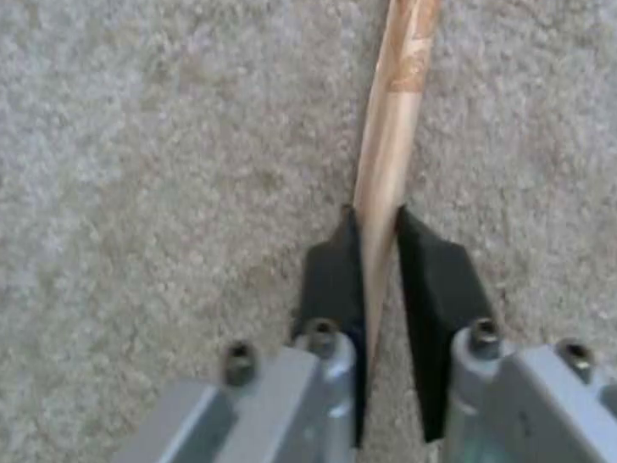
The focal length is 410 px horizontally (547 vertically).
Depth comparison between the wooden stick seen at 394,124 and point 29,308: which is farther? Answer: Point 29,308.
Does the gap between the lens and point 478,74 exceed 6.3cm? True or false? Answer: True.
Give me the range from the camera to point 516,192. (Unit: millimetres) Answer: 134mm.
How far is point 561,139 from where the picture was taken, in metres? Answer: 0.135m.
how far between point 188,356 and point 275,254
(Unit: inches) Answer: 1.5in.
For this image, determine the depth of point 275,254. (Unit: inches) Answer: 5.5in.
